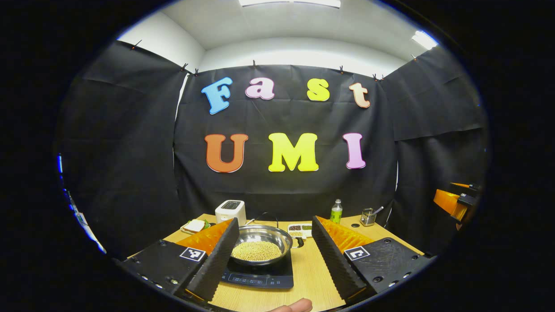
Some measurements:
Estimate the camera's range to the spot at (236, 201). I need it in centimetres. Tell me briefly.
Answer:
About 75.2cm from the camera.
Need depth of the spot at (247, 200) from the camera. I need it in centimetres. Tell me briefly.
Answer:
Estimated at 88.4cm.
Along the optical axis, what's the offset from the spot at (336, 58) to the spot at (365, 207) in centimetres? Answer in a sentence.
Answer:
Depth difference is -22.8cm.
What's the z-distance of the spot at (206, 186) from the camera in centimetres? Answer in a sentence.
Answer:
I'd say 88.0cm.
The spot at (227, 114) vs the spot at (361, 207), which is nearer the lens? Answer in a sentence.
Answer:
The spot at (361, 207) is nearer.
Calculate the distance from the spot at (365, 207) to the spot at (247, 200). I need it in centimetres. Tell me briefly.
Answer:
Roughly 81.7cm in a straight line.
